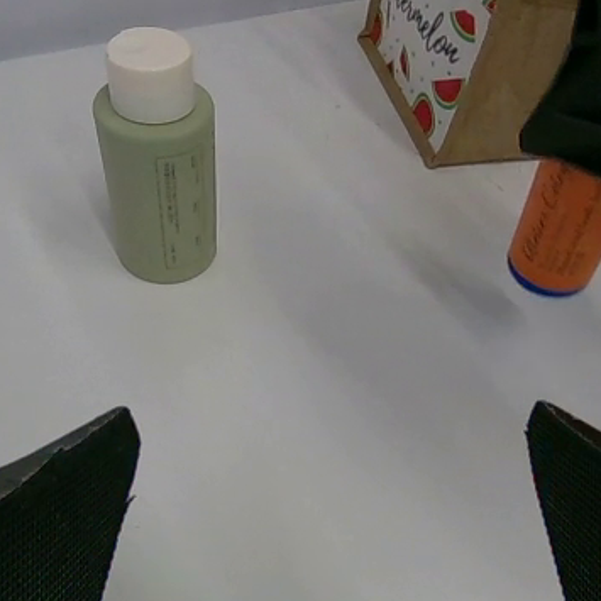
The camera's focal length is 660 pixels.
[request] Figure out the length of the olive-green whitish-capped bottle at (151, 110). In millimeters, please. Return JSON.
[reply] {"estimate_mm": 152}
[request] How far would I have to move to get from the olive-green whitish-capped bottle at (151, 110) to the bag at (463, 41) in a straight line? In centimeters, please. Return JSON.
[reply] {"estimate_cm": 27.4}
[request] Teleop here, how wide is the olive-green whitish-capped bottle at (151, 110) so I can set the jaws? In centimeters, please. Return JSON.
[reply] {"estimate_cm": 6.2}
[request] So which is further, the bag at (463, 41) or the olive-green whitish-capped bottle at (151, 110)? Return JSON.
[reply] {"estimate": "bag"}
